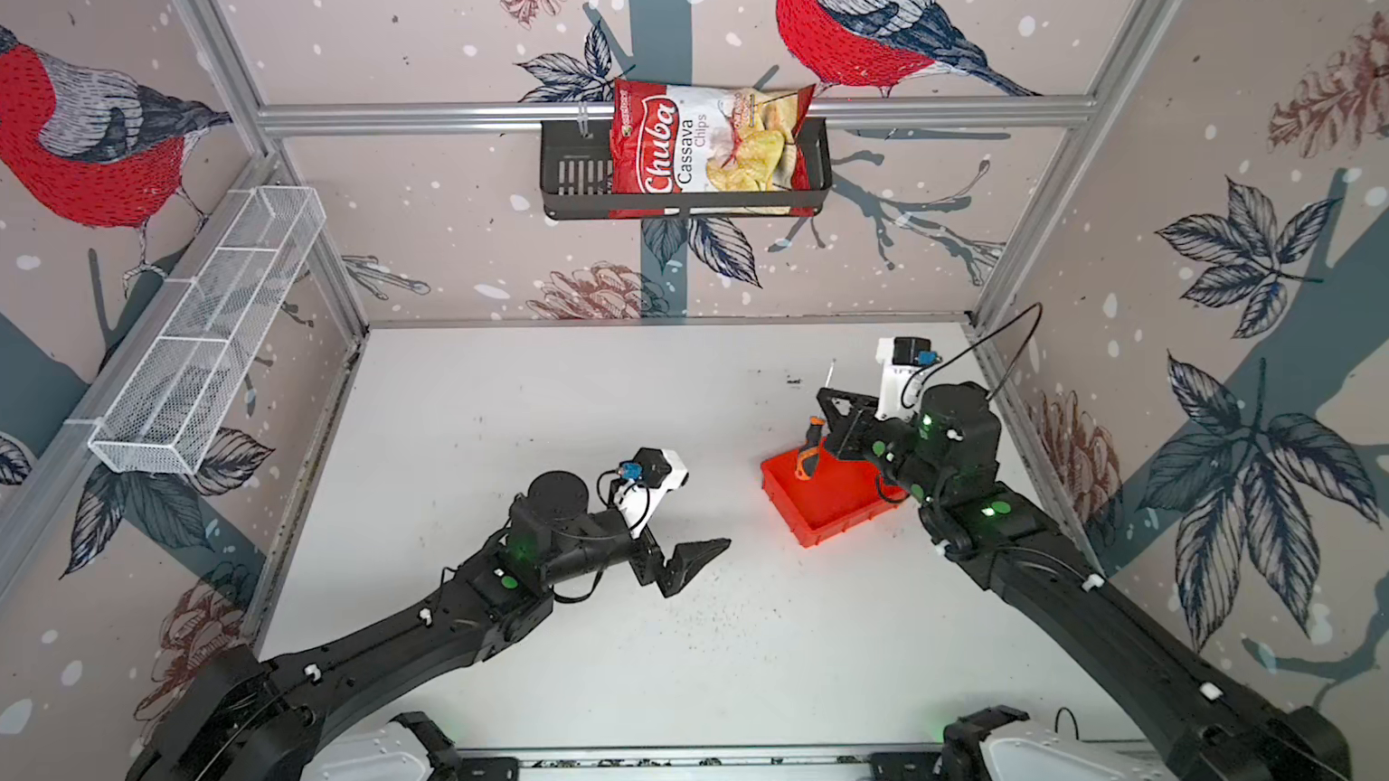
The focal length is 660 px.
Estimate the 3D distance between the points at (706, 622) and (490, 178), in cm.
73.1
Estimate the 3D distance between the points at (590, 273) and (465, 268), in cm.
22.6
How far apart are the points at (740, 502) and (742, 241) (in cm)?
46.3
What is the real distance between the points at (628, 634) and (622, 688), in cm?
6.6
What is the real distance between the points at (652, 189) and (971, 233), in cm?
60.3
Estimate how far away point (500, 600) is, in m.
0.593
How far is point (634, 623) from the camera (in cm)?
87.8
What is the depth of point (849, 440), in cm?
70.1
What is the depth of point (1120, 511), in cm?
92.8
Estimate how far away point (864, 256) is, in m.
1.183
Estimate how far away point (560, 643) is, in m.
0.866
